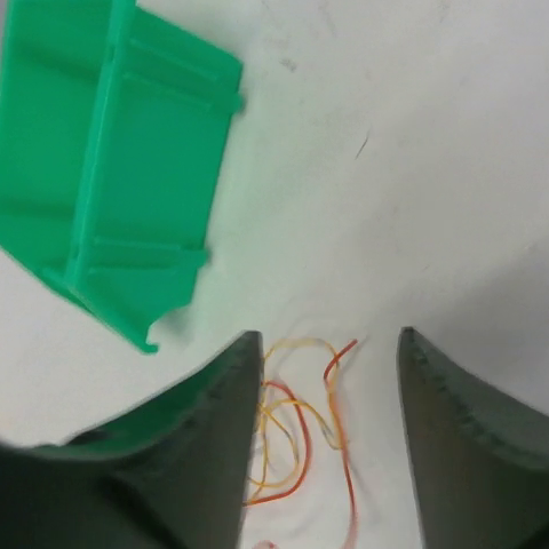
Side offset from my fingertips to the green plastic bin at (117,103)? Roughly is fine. Around 9 centimeters left.
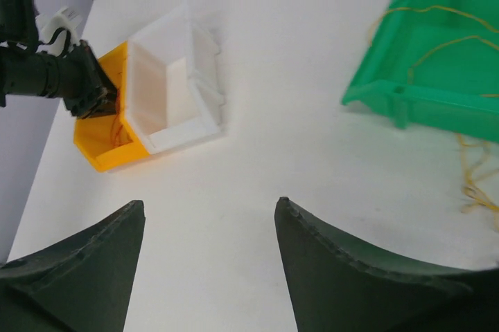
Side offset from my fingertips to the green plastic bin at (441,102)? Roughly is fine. Around 17 centimeters right.
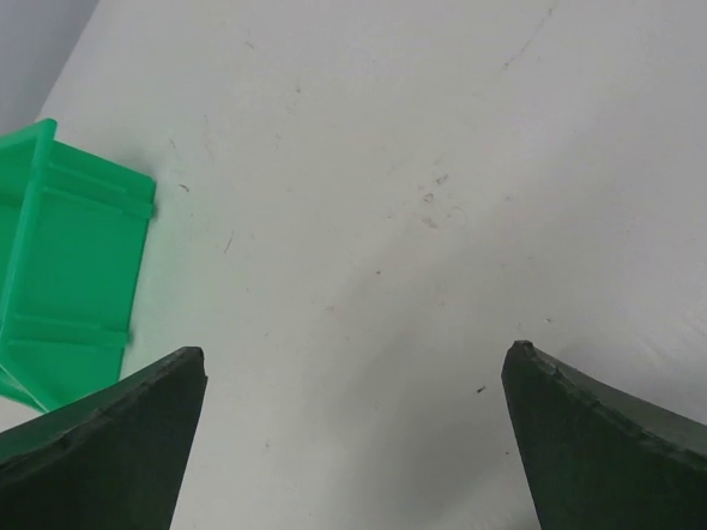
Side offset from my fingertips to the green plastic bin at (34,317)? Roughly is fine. Around 19 centimeters left.
